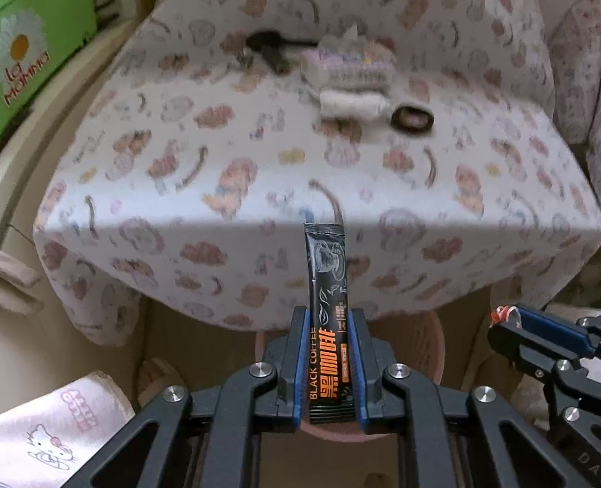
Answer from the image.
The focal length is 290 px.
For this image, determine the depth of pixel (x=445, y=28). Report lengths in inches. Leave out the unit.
8.9
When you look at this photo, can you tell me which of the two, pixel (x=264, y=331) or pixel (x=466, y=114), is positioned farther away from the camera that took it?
pixel (x=264, y=331)
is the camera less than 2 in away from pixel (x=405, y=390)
no
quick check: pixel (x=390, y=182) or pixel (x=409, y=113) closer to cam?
pixel (x=390, y=182)
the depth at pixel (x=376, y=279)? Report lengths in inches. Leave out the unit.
8.9
